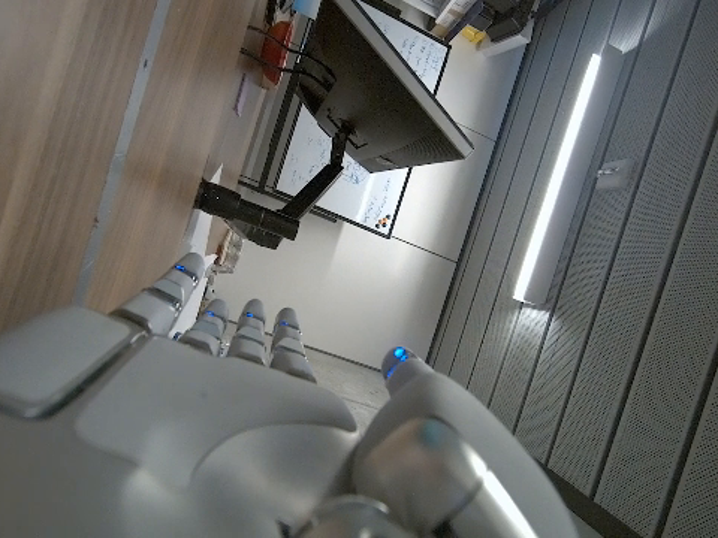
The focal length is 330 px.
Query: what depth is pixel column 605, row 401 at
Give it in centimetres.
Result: 145.0 centimetres
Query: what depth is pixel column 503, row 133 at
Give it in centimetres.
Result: 254.8 centimetres
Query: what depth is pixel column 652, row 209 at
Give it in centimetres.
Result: 153.0 centimetres
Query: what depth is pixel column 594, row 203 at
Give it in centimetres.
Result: 175.9 centimetres
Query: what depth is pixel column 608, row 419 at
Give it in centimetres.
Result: 142.1 centimetres
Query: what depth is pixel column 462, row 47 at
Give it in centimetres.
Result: 246.9 centimetres
